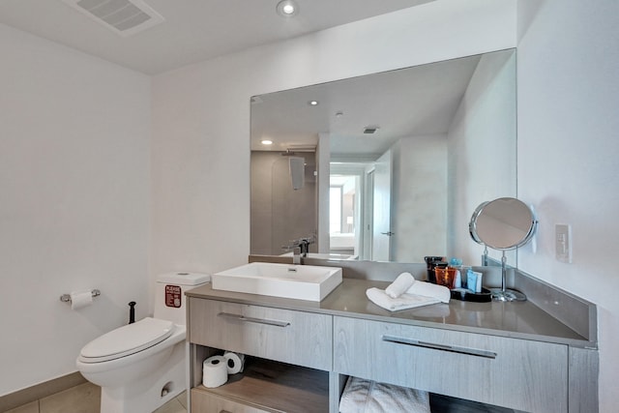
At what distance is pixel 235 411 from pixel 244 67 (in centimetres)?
209

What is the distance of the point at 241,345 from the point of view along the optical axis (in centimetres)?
134

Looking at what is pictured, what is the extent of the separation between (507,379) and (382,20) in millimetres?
1784

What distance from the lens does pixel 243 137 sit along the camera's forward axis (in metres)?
2.05

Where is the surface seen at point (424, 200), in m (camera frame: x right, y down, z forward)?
(0.65, -0.03, 1.62)

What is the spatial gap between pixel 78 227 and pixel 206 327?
1.40m

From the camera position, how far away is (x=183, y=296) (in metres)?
1.99

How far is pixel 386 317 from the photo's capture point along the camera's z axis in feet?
3.57

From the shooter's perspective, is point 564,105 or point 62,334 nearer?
point 564,105

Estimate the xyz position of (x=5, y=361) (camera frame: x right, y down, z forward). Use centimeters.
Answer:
(-184, 94, 174)

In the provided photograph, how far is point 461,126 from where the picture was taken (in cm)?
155

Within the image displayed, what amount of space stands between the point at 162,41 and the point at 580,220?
2.41m

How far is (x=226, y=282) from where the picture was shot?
57.3 inches

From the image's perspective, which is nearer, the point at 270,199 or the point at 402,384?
the point at 402,384

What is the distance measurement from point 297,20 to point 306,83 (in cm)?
35

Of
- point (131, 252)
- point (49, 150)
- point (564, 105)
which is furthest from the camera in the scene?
point (131, 252)

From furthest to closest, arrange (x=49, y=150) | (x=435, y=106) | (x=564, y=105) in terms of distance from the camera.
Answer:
(x=49, y=150) → (x=435, y=106) → (x=564, y=105)

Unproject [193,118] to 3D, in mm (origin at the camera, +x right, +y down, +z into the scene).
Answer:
(-897, -683, 2225)

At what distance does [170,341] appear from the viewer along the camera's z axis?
69.2 inches

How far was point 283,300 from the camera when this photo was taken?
4.24ft

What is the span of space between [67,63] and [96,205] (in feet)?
3.31

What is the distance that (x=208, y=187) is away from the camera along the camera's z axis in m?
2.16

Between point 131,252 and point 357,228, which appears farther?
point 131,252
